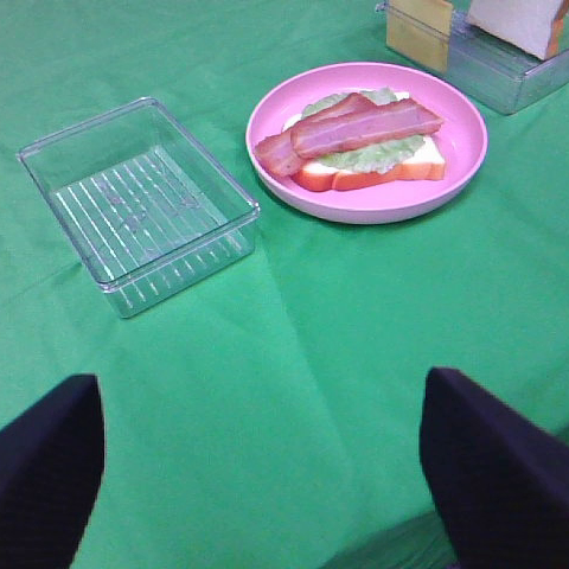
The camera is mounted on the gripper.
Relative to the jaws, the side-to-side position of the plate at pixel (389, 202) is 11.7 centimetres to the right.
The plate sits 50.1 centimetres from the camera.
